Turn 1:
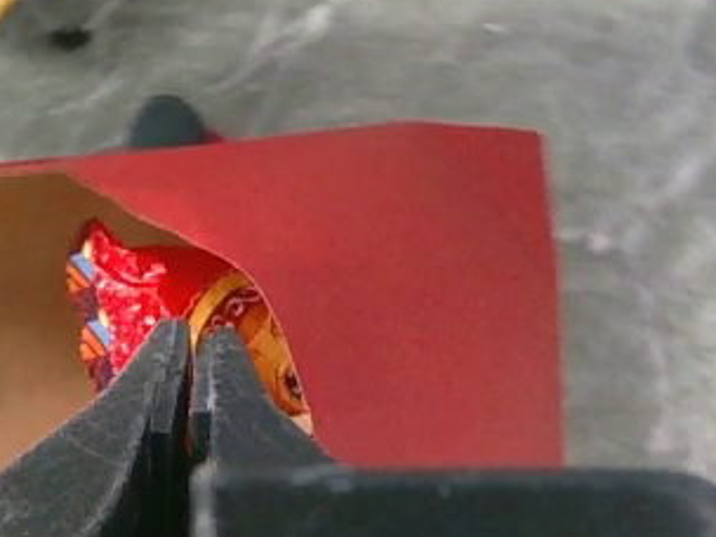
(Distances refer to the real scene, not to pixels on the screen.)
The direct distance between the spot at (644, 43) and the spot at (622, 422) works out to 20.3 centimeters.
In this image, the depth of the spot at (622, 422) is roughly 50.5 centimeters.
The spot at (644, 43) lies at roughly 52.0 centimeters from the camera.
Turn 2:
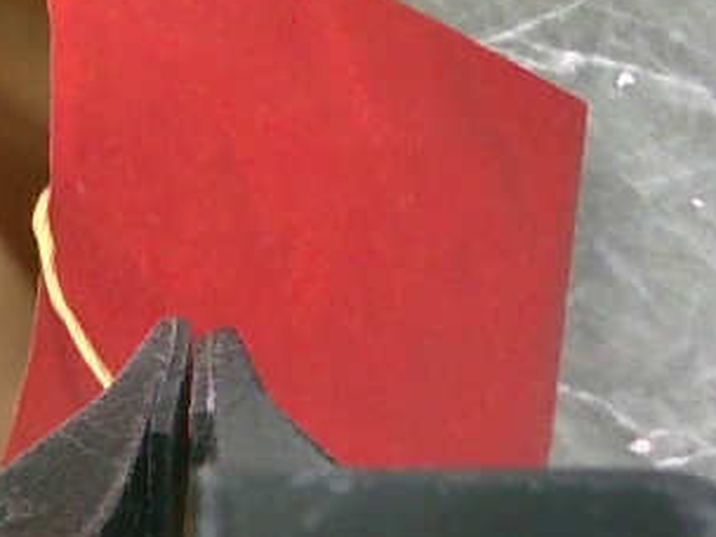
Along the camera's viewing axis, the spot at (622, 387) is 49.5 centimeters out.
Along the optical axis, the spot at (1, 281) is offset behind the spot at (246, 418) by 29.3 centimeters.
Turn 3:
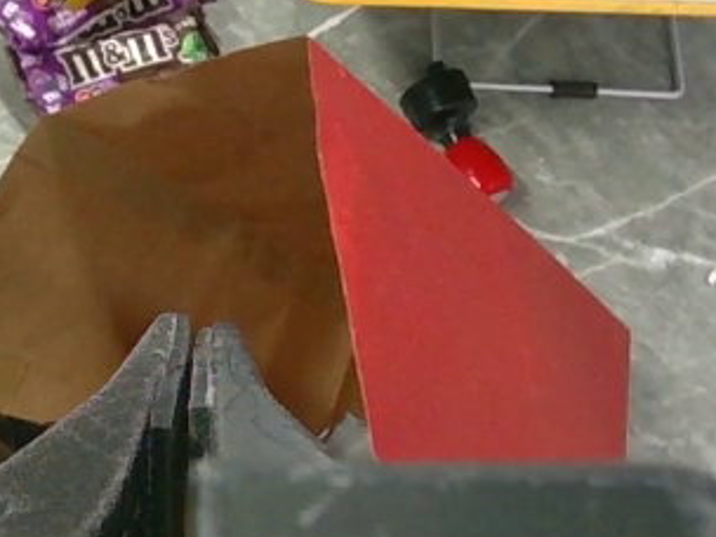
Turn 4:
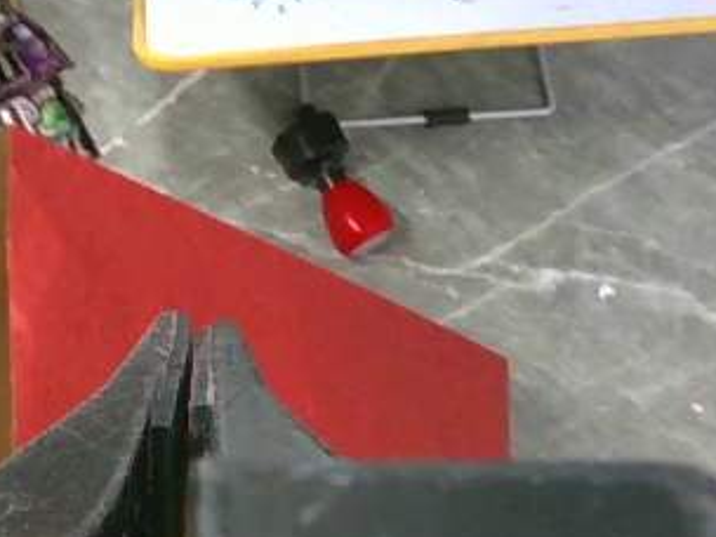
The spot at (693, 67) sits 60.3 centimeters from the camera.
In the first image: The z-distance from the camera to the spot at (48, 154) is 56.9 centimeters.
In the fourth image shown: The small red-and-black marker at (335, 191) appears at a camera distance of 50.8 centimeters.
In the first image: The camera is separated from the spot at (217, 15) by 55.8 centimeters.
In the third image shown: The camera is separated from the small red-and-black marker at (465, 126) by 53.2 centimeters.
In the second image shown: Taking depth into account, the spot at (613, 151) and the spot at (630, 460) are 16.0 centimeters apart.
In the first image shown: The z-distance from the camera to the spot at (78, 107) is 56.7 centimeters.
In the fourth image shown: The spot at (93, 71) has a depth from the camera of 54.2 centimeters.
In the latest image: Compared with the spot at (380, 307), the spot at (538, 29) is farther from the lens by 6.9 centimeters.
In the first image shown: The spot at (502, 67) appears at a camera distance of 52.9 centimeters.
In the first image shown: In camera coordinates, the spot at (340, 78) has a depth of 54.3 centimeters.
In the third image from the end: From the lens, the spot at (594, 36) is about 52.2 centimeters away.
